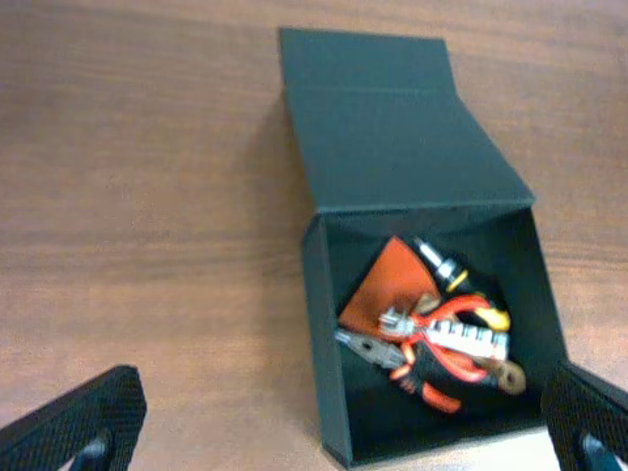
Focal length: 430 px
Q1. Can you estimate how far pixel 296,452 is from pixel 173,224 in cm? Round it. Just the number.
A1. 22

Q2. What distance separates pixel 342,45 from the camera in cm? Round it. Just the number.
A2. 48

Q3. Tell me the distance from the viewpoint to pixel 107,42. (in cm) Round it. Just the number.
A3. 43

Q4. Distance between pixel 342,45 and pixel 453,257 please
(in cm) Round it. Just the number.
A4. 27

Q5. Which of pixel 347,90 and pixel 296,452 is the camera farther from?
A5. pixel 347,90

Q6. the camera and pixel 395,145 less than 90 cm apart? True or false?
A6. True

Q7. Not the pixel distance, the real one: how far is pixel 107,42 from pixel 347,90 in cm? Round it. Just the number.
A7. 24

